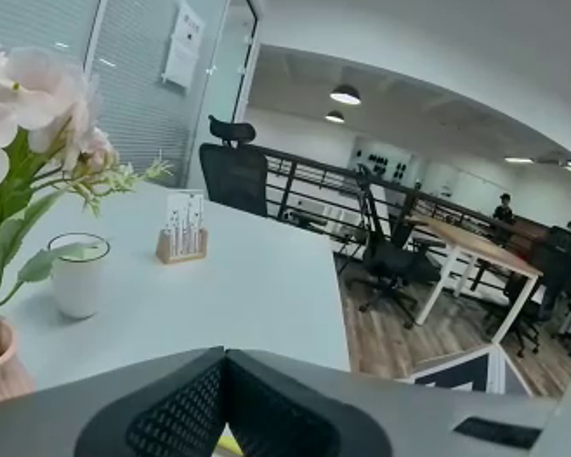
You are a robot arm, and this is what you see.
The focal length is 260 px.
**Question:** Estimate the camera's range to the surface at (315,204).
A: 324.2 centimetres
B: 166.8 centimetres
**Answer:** A

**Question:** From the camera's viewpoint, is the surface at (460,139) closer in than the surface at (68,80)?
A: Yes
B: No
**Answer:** B

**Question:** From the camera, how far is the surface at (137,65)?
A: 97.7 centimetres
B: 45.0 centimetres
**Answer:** A

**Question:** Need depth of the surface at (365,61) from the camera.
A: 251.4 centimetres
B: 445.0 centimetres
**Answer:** A

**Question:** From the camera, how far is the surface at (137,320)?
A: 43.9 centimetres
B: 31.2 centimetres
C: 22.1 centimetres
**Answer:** B

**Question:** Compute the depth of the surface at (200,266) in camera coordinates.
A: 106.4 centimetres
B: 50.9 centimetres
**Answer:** B

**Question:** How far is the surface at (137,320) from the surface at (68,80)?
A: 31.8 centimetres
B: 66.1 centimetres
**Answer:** A

